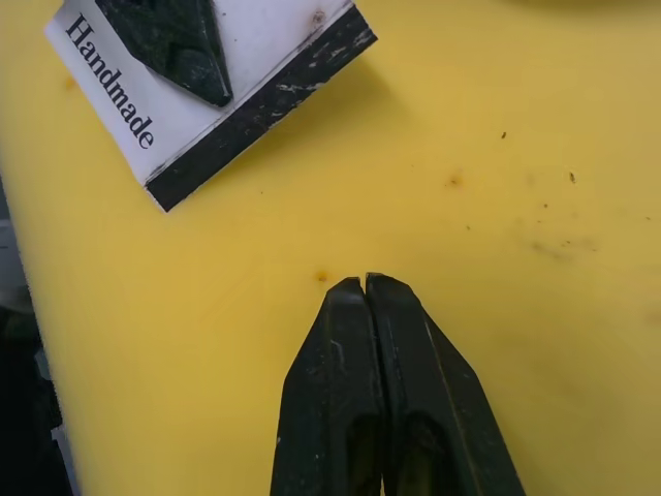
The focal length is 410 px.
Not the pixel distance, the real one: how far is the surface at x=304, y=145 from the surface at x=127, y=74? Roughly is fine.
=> 6 centimetres
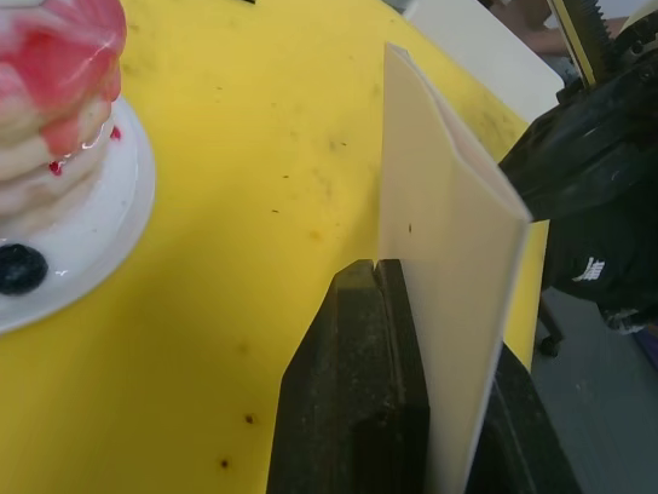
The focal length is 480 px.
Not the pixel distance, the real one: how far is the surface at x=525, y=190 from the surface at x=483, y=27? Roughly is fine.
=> 45 centimetres
